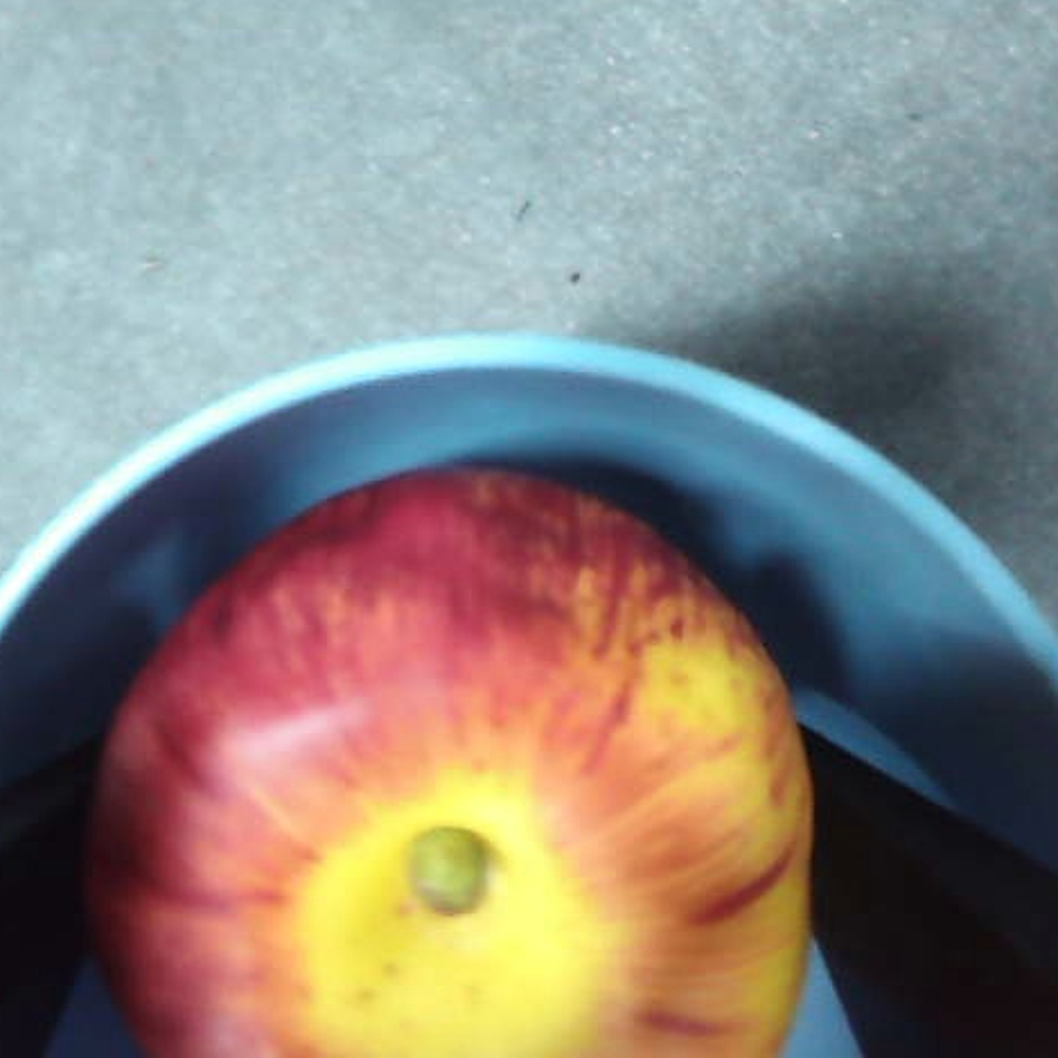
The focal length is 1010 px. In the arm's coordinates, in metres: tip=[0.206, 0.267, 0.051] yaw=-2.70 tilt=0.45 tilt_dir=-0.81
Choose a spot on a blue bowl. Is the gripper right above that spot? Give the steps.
Blue bowl: pixel (393, 407)
Spot straight below the gripper: (461, 757)
Gap right in the image ≈ -0.005 m
Gap up in the image ≈ 0.040 m
Image right, in the arm's axes = (cos(yaw), sin(yaw)) = (cos(-2.70), sin(-2.70)) = (-0.904, -0.427)
Image up, in the arm's axes = (-sin(yaw), cos(yaw)) = (0.427, -0.904)
Move = gap right * image right + gap up * image up = -0.005 * (-0.904, -0.427) + 0.040 * (0.427, -0.904) = (0.022, -0.034) m
Goal = tip + move = (0.206, 0.267) + (0.022, -0.034) = (0.228, 0.233) m
Distance to move = sqrt(0.022^2 + (-0.034)^2) = 0.040 m
Lined up (within 0.02 m)? 0.040 >= 0.02, so no
